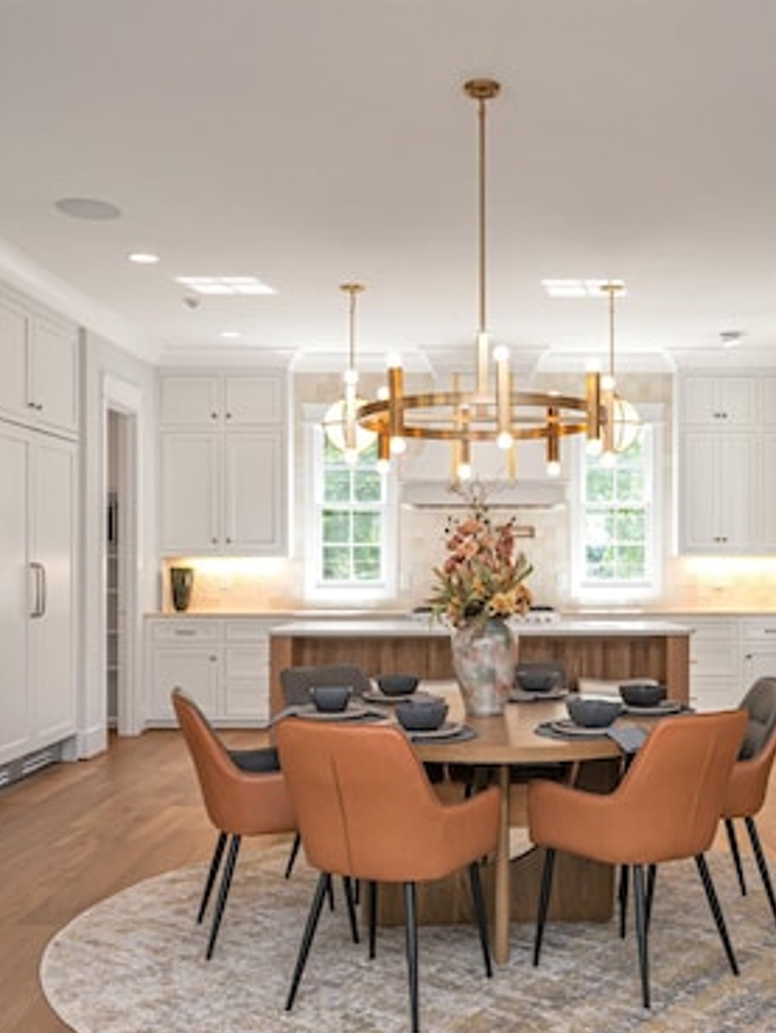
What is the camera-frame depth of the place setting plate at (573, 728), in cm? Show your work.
Edges: (537, 727), (608, 732)
True size parallel to the image plane ≈ 21.2 cm
Size in pixels = √((608 − 537)² + (732 − 727)²) = 71 px
Focal length ≈ 1160 px
Depth = focal length × true size / size in pixels = 1160 × 21.2 / 71 = 346.4 cm
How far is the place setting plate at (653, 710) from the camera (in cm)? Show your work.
Edges: (624, 713), (690, 706)
True size parallel to the image plane ≈ 22.6 cm
Size in pixels = √((690 − 624)² + (713 − 706)²) = 66 px
Depth = focal length × true size / size in pixels = 1160 × 22.6 / 66 = 397.2 cm
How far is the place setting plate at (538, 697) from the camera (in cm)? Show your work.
Edges: (509, 696), (567, 696)
True size parallel to the image plane ≈ 22.1 cm
Size in pixels = 567 − 509 = 58 px
Depth = focal length × true size / size in pixels = 1160 × 22.1 / 58 = 442.0 cm
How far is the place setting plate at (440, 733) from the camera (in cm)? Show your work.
Edges: (406, 735), (473, 729)
True size parallel to the image plane ≈ 19.9 cm
Size in pixels = √((473 − 406)² + (735 − 729)²) = 67 px
Depth = focal length × true size / size in pixels = 1160 × 19.9 / 67 = 344.5 cm
